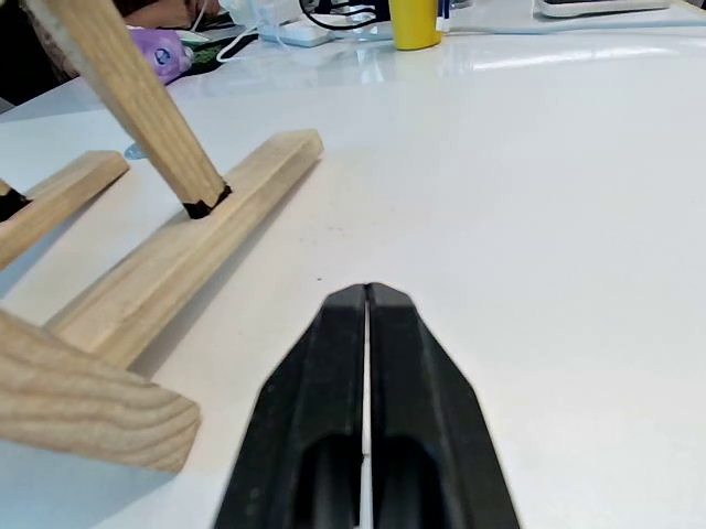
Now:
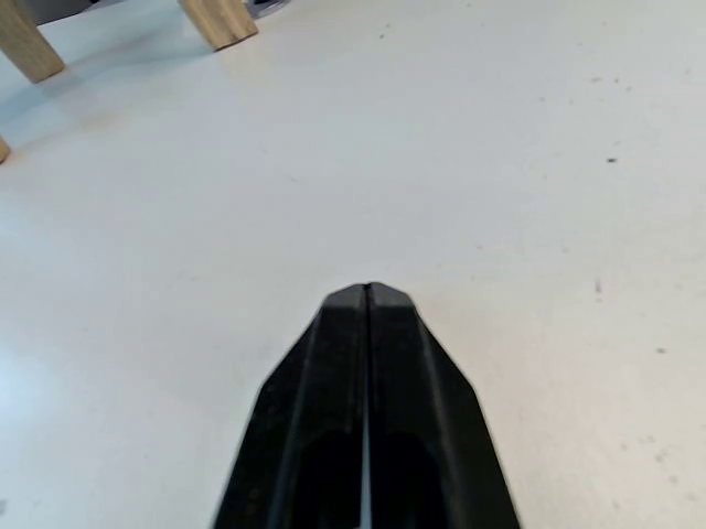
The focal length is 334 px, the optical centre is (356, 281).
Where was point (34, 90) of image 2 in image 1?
out of view
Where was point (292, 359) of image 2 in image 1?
on the gripper
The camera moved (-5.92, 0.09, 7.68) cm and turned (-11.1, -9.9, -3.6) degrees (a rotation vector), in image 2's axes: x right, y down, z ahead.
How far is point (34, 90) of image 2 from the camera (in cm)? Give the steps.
Same point in image 1: out of view, so can't triangulate
Estimated depth ≈ 34.6 cm
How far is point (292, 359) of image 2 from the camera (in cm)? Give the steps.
Same point in image 1: it moves with the camera, so can't triangulate
Estimated depth ≈ 6.8 cm
